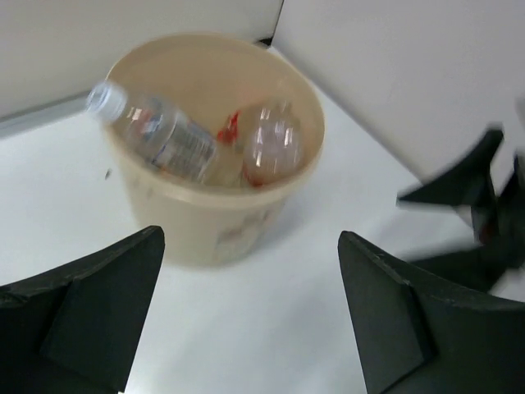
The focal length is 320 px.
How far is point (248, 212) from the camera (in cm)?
29.6
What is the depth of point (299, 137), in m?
0.382
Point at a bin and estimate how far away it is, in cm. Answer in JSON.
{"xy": [212, 74], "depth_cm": 42.0}
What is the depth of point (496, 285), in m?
0.265
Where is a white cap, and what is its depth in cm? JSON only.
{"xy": [107, 102], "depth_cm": 25.9}
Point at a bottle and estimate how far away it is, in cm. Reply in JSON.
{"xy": [153, 127], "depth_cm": 28.9}
